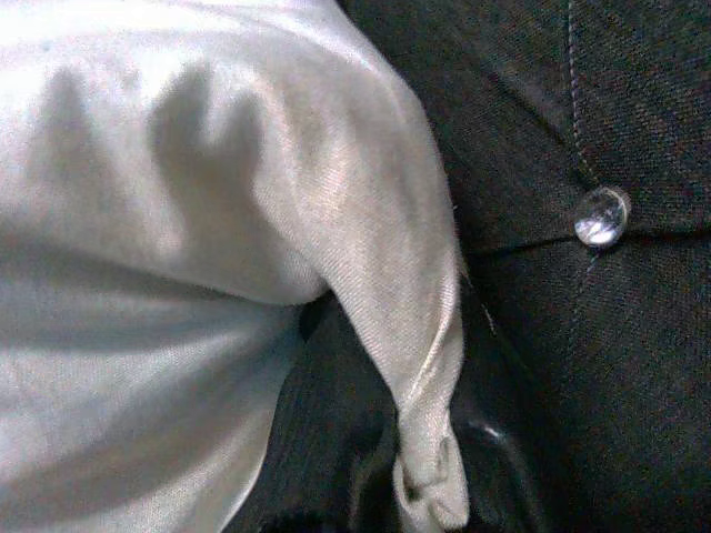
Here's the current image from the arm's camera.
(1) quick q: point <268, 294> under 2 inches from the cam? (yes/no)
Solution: no
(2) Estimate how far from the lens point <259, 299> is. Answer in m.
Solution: Point <259, 299> lies at roughly 0.073 meters from the camera.
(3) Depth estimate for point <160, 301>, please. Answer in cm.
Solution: From the lens, point <160, 301> is about 6.6 centimeters away.
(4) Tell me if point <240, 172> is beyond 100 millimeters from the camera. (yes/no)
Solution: no
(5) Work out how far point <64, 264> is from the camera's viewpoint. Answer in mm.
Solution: Point <64, 264> appears at a camera distance of 61 millimeters.
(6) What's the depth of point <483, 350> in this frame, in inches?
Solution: The camera sees point <483, 350> at a depth of 2.4 inches.
